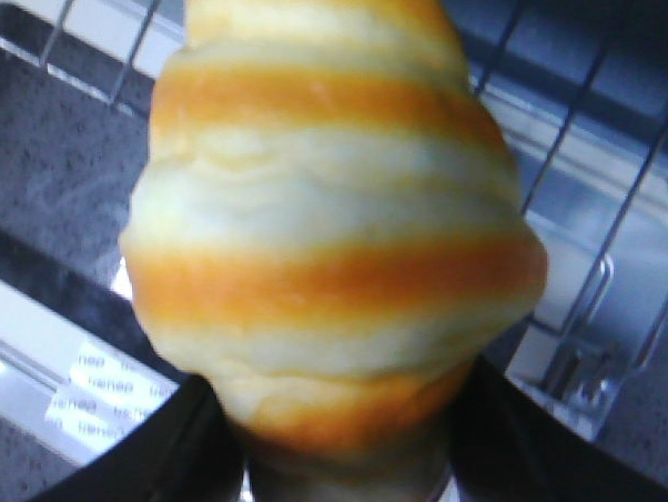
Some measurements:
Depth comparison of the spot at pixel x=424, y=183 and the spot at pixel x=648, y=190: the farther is the spot at pixel x=648, y=190.
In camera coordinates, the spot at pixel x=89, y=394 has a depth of 0.191 metres.
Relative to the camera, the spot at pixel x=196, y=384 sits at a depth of 0.095 metres.
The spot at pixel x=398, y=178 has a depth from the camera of 0.077 metres.
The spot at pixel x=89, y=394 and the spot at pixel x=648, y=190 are 0.197 metres apart.
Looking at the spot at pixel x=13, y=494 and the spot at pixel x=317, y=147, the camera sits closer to the spot at pixel x=317, y=147.
